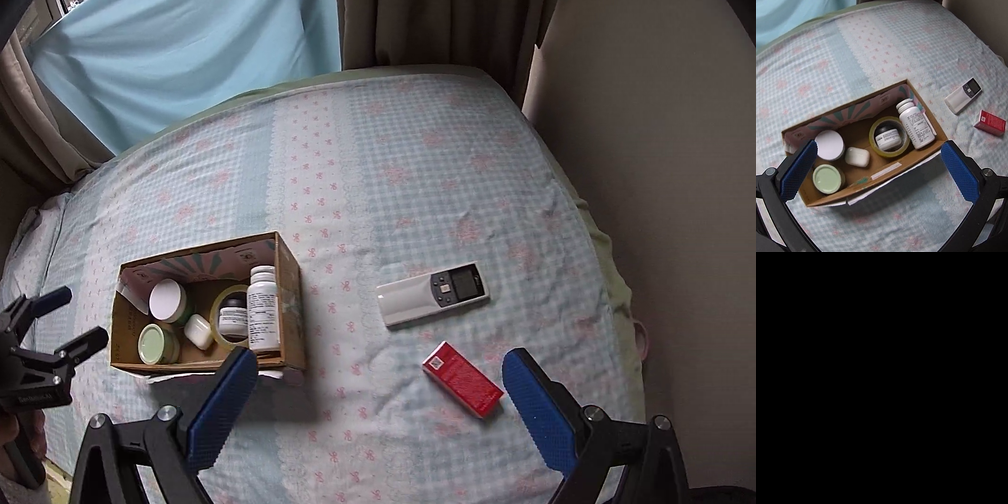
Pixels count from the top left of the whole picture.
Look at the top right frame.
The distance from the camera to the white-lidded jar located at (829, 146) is 33 centimetres.
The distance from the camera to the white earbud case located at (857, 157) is 34 centimetres.
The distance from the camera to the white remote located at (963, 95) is 42 centimetres.
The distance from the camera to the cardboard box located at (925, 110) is 31 centimetres.
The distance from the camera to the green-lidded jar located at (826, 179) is 29 centimetres.
